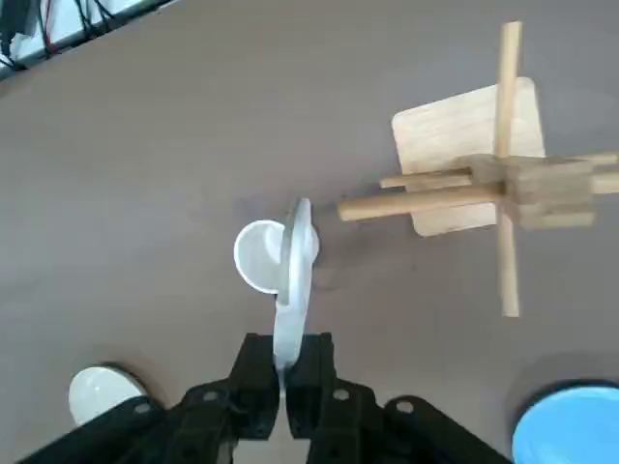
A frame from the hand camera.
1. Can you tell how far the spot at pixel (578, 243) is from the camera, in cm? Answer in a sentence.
The image puts the spot at pixel (578, 243) at a depth of 44.0 centimeters.
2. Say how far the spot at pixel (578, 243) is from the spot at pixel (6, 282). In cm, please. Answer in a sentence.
In the real scene, the spot at pixel (578, 243) and the spot at pixel (6, 282) are separated by 99.5 centimeters, point to point.
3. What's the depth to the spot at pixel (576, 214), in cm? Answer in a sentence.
The estimated depth of the spot at pixel (576, 214) from the camera is 14.1 centimeters.
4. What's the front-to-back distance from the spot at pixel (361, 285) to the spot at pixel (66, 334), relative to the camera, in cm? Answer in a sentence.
Relative to the spot at pixel (361, 285), the spot at pixel (66, 334) is further back by 20.4 centimeters.
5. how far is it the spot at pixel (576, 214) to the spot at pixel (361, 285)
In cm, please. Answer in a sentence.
As the crow flies, the spot at pixel (576, 214) to the spot at pixel (361, 285) is 40.1 centimeters.
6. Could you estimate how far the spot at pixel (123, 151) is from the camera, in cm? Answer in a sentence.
Along the camera's viewing axis, the spot at pixel (123, 151) is 60.7 centimeters out.
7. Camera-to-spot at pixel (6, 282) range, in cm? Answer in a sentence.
The camera is separated from the spot at pixel (6, 282) by 75.5 centimeters.
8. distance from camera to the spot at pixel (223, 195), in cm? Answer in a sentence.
The z-distance from the camera to the spot at pixel (223, 195) is 56.8 centimeters.
